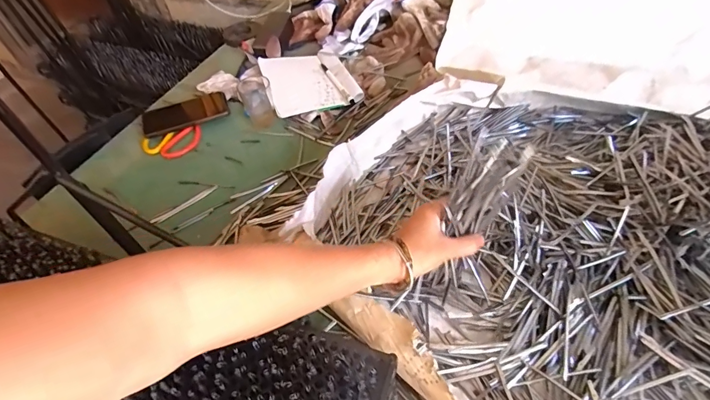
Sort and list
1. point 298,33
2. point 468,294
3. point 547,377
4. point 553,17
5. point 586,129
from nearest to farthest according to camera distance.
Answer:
1. point 547,377
2. point 468,294
3. point 586,129
4. point 553,17
5. point 298,33

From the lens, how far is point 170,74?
1107mm

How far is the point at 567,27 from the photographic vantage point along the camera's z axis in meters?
0.82

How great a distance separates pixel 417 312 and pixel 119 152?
0.61 m

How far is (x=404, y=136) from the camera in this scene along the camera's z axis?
676 millimetres

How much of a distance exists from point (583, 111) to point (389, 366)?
57.5 centimetres

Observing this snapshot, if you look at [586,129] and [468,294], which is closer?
[468,294]

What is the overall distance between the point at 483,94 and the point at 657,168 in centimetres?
27.2

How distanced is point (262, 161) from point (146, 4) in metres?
1.06

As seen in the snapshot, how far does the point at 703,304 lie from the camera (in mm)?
394

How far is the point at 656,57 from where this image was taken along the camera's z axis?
2.485 ft

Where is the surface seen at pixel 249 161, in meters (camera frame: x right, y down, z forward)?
(-0.190, -0.070, 0.690)

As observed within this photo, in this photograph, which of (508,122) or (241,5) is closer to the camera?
(508,122)

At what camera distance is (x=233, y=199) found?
0.62m

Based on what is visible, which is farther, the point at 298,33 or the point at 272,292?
the point at 298,33

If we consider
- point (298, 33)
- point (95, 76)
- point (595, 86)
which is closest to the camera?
point (595, 86)

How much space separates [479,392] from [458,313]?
0.08 m

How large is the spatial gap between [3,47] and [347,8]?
7.154 ft

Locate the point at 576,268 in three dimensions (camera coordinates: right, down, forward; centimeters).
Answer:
(26.0, 8.0, 44.6)

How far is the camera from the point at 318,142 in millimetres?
690

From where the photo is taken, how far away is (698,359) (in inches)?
15.17

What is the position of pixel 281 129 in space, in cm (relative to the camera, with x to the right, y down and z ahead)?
(-14.0, -13.4, 72.9)

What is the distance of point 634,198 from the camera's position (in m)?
0.48
